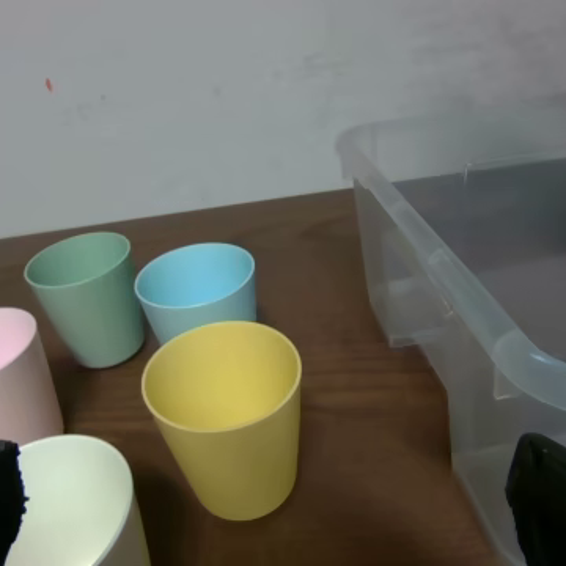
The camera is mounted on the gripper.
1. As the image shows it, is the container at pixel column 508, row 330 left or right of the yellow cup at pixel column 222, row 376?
Right
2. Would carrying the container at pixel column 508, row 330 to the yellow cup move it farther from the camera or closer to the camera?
Farther
